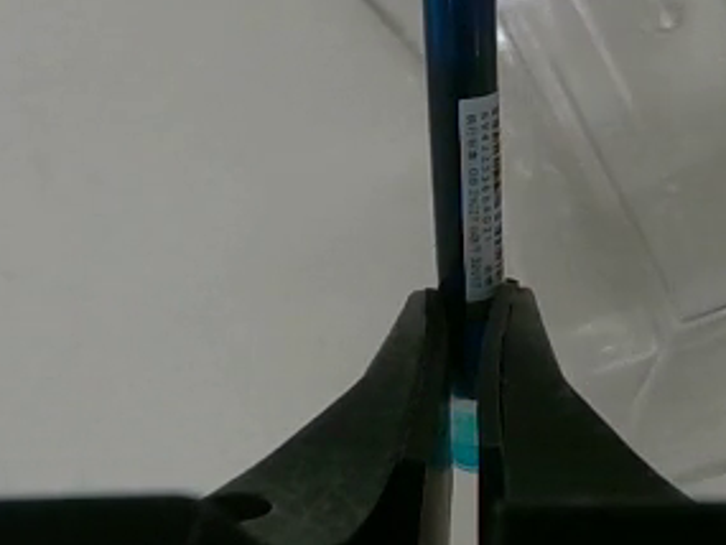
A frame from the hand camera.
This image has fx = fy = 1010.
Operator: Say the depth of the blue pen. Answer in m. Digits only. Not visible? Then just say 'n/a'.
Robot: 0.115
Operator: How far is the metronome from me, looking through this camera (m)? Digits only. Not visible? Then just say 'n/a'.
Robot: n/a
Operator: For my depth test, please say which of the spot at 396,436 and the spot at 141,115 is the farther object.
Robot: spot at 141,115
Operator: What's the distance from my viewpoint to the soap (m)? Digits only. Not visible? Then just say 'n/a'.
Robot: n/a
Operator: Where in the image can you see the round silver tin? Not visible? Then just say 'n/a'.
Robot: n/a
